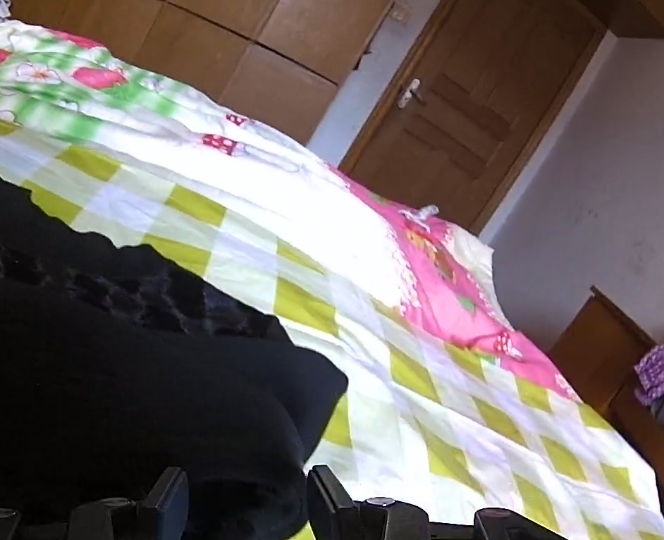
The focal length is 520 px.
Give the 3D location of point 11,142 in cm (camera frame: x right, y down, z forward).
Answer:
(-28.1, -12.7, 40.1)

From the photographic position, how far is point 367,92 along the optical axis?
2707mm

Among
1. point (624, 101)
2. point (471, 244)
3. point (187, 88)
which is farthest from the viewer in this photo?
point (624, 101)

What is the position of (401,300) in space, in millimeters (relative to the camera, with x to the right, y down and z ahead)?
(78, 33, 585)

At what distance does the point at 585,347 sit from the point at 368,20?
1563mm

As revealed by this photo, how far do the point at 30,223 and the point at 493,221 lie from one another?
300.2cm

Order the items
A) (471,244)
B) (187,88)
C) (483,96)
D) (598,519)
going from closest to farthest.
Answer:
(598,519) → (187,88) → (471,244) → (483,96)

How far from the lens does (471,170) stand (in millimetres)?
2924

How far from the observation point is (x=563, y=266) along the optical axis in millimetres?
2348

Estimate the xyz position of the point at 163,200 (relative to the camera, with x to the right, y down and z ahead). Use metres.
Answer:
(-0.149, -0.065, 0.451)

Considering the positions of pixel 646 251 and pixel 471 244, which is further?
pixel 646 251

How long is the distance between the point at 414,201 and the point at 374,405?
2715mm

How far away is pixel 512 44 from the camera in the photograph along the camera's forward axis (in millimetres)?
2667

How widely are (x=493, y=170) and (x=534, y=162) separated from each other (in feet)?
0.90

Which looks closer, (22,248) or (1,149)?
(22,248)

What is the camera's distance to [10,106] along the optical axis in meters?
0.47

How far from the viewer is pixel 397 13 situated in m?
2.56

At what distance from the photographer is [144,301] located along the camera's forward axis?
0.968ft

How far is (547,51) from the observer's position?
105.92 inches

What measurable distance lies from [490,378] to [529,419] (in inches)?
2.58

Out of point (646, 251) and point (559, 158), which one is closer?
point (646, 251)

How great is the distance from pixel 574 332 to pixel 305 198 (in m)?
1.14

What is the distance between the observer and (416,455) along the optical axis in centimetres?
31.0
